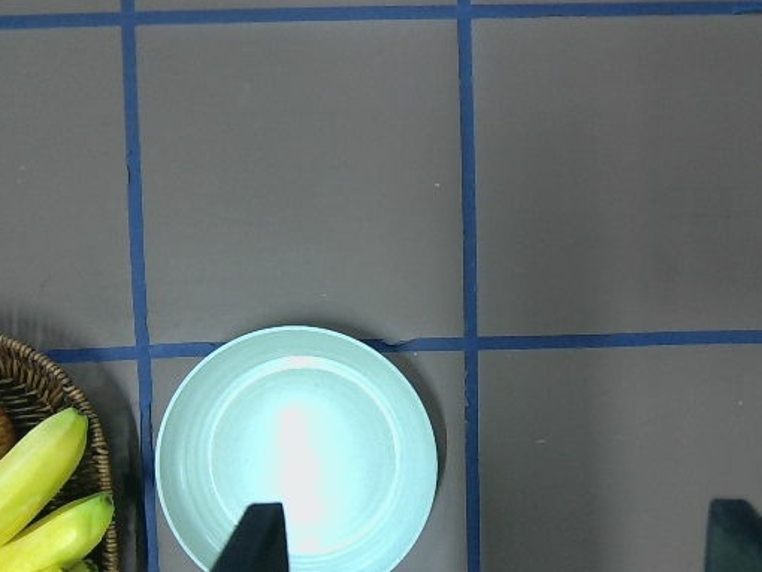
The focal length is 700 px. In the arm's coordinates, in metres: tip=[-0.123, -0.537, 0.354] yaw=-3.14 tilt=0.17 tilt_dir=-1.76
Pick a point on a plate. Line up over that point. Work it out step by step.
Plate: pixel (295, 417)
Where the gripper would land: (457, 381)
Gap right in the picture ≈ -0.118 m
Gap up in the picture ≈ -0.024 m
Picture right, in the arm's axes = (cos(yaw), sin(yaw)) = (cos(-3.14), sin(-3.14)) = (-1.000, -0.002)
Picture up, in the arm's axes = (-sin(yaw), cos(yaw)) = (0.002, -1.000)
Move = gap right × picture right + gap up × picture up = -0.118 × (-1.000, -0.002) + (-0.024) × (0.002, -1.000) = (0.118, 0.024) m
Target = tip + move = (-0.123, -0.537) + (0.118, 0.024) = (-0.005, -0.513) m
Distance to move = √(0.118² + 0.024²) = 0.120 m
Lined up already (within 0.02 m)? 0.120 ≥ 0.02, so no
